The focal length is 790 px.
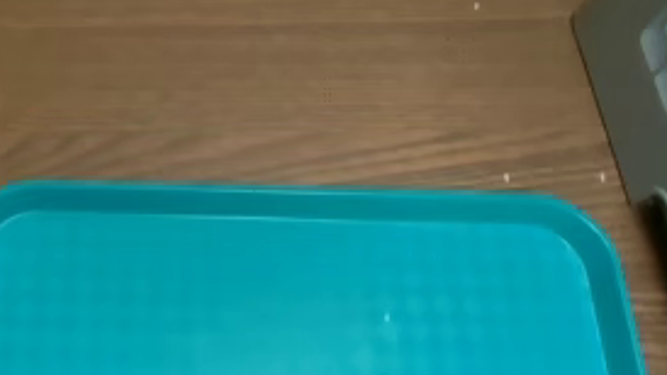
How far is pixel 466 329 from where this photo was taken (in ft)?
1.653

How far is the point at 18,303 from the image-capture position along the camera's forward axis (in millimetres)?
447

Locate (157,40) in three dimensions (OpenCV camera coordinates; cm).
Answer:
(-12.7, -10.6, 56.2)

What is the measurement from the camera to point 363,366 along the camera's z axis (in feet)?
1.568

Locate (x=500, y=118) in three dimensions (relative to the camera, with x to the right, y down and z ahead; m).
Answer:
(0.111, -0.047, 0.588)

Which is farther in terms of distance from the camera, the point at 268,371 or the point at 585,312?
the point at 585,312

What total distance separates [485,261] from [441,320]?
0.051m

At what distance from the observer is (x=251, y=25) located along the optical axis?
58.4 centimetres

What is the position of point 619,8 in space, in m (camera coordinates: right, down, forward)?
(0.186, -0.119, 0.588)

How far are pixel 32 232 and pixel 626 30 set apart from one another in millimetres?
414

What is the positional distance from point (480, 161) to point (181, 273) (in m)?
0.220

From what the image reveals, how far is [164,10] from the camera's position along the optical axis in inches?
22.62

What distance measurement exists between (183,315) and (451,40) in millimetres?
290

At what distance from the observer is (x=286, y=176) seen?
1.744ft

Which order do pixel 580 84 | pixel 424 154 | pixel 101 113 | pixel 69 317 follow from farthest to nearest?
1. pixel 580 84
2. pixel 424 154
3. pixel 101 113
4. pixel 69 317

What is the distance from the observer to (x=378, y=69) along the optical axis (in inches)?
23.14

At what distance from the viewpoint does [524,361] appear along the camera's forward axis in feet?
1.650

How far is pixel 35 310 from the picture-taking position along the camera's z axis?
44.7cm

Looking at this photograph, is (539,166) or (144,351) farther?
(539,166)

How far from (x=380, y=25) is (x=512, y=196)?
16.1 centimetres

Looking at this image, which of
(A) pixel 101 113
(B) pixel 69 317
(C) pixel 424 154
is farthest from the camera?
(C) pixel 424 154

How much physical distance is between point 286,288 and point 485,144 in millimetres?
179

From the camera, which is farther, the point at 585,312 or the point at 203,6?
the point at 203,6
